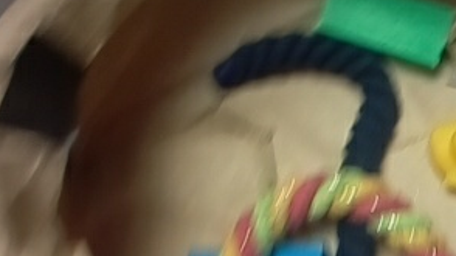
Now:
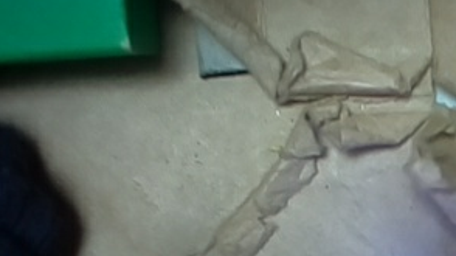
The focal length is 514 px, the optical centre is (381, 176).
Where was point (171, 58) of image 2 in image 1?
[438, 73]
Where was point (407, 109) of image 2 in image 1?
out of view
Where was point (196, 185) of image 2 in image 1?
[435, 114]
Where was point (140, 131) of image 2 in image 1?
[423, 92]
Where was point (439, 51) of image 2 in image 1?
out of view
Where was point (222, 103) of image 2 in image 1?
[452, 92]
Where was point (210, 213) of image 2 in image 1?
[437, 124]
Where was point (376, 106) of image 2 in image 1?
out of view
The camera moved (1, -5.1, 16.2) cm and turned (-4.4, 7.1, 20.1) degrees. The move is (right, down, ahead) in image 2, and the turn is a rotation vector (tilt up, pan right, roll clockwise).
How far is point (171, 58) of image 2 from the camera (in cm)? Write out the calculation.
Match in image 1: (438, 73)
Lens distortion: small
Corrected for the turn = (438, 73) rotated by (4.4, -7.1, -20.1) degrees = (329, 30)
Shift in x = 329 - 171 = 158 px
Pixels from centre = 329 - 381 = -52 px
Depth = (focal length · move right - pixels from centre · move ahead) / shift = (514 · 1 - (-52) · 16.2) / 158 = (514 - (-842.4)) / 158 = 1356.4 / 158 = 8.6 cm
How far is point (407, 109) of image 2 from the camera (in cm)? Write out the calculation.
Match in image 1: out of view, so can't triangulate
Depth ≈ 8.1 cm
